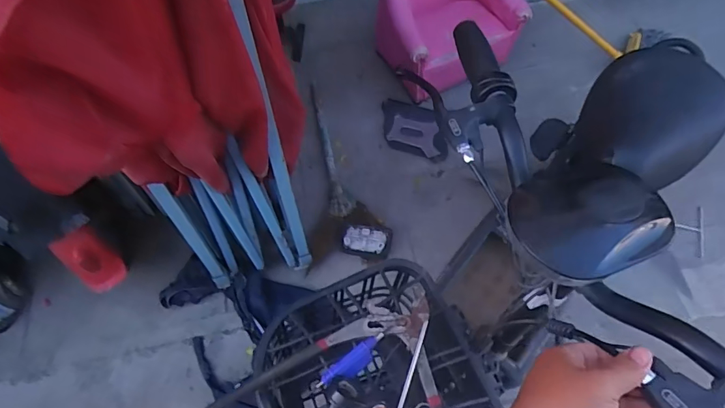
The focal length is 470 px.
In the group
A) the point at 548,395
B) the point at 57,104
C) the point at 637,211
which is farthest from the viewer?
the point at 57,104

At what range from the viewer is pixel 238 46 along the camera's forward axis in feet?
2.237

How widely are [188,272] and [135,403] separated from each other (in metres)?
0.403

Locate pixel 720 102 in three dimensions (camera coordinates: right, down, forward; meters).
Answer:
(0.618, -0.176, 0.805)

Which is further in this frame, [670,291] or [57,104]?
[670,291]

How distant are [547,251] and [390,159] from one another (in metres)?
1.314

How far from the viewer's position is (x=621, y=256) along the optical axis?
39.6cm

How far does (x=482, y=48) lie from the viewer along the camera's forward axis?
1.869ft

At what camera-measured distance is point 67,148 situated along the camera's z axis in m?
0.610

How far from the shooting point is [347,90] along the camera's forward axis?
186.9 cm

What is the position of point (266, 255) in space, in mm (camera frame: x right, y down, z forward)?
(-292, 157, 1421)

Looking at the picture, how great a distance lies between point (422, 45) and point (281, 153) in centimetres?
88.7

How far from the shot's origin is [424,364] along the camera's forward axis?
0.569 metres

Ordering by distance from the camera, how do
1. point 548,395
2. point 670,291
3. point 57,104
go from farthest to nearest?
point 670,291, point 57,104, point 548,395

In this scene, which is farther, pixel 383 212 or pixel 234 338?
pixel 383 212

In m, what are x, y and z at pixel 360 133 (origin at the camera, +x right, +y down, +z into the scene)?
(-0.006, -0.269, 1.775)

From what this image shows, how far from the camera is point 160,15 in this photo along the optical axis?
23.44 inches

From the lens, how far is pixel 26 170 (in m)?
0.537

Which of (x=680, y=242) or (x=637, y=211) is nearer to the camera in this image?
(x=637, y=211)

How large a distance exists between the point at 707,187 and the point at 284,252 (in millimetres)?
1505

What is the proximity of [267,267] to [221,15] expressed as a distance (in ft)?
3.150

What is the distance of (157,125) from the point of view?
0.645 meters

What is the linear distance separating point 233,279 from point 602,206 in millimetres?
1233
